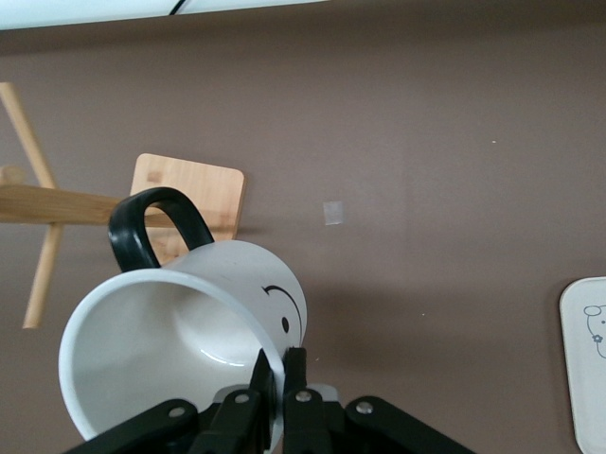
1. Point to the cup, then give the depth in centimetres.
(179, 346), 21 centimetres
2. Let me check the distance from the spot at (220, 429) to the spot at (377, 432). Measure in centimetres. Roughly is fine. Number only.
4
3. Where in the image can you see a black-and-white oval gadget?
Can't see any black-and-white oval gadget
